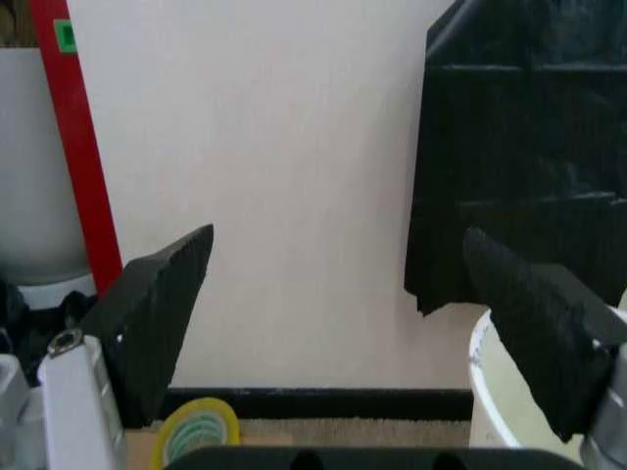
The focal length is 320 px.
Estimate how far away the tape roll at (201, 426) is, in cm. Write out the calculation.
Real size ≈ 11.6 cm
Opposite edges: (156, 441), (235, 415)
Size in pixels = √((235 − 156)² + (441 − 415)²) = 83 px
Distance from the camera = focal length × real size ÷ size in pixels = 320 × 11.6 ÷ 83 = 44.7 cm
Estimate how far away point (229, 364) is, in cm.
56.2
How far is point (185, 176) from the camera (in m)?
0.461
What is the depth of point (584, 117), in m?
0.365
